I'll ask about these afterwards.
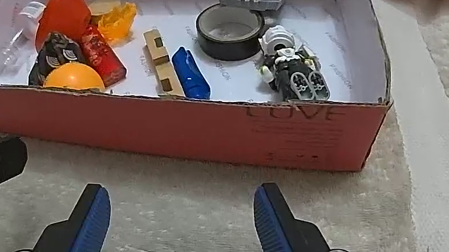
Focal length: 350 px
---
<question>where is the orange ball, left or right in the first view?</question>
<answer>Left.</answer>
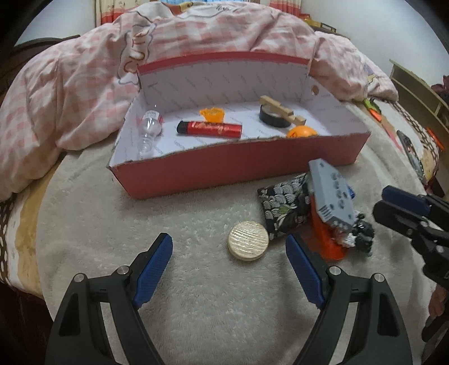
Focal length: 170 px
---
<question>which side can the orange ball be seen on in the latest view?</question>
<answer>Right.</answer>
